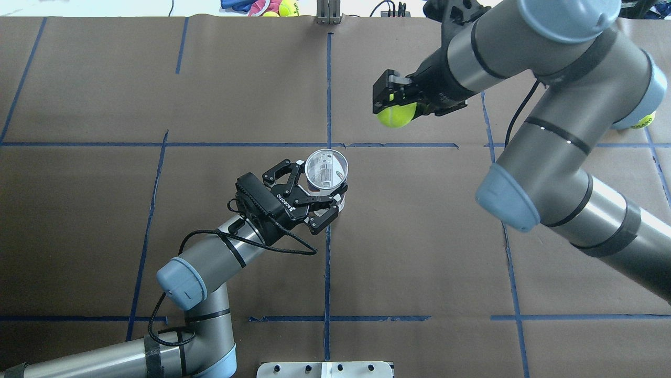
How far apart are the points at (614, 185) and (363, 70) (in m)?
0.669
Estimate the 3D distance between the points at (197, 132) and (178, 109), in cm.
8.8
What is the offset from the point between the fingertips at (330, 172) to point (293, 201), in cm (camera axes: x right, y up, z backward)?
-6.2, -5.2, 5.0
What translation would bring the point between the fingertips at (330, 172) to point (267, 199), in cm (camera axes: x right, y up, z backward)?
-8.8, -4.5, 14.6
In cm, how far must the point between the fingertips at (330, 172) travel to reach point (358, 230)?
20.4
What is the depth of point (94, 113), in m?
0.925
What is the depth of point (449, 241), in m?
0.817
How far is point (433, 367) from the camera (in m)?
0.726
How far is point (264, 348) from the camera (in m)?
0.735
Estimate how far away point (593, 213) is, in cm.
39.2
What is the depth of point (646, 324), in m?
0.760
